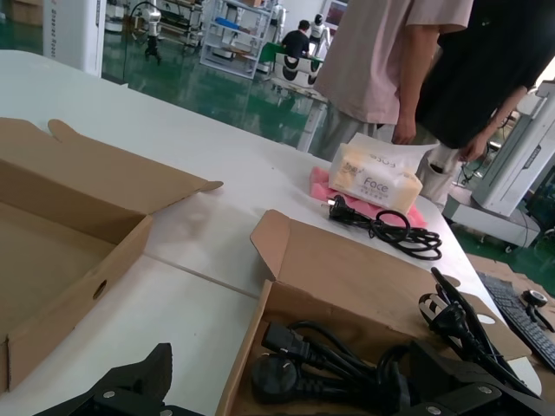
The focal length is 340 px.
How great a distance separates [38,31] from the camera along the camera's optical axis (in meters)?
4.685

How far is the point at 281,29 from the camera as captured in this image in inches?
256.05

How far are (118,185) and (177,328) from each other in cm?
20.5

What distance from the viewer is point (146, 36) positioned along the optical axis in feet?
9.717

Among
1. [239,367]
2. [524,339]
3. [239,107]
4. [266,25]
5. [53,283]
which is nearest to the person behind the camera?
[239,367]

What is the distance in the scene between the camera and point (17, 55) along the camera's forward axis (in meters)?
0.893

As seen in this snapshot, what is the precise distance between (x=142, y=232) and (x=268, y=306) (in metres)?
0.149

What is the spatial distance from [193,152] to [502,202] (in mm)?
2350

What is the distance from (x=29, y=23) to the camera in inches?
190.87

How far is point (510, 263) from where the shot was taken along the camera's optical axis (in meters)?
2.183

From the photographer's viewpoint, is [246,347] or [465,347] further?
[465,347]

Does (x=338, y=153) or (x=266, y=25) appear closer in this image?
(x=338, y=153)

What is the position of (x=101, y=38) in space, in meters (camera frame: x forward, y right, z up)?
(2.576, -1.366, 1.316)

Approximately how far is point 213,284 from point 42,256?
0.566 feet

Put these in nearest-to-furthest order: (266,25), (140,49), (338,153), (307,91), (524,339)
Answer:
(338,153) → (524,339) → (307,91) → (140,49) → (266,25)

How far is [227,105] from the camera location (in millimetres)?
4612

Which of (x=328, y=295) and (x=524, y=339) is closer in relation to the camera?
(x=328, y=295)

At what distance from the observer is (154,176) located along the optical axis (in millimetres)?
523

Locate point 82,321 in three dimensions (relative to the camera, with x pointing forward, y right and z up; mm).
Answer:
(290, -169, -96)

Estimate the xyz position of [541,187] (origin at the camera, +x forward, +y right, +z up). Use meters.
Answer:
(3.228, 2.522, 0.215)

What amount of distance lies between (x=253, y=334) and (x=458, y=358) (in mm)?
204

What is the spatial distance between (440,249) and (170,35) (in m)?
7.053

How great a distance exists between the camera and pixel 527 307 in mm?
1221
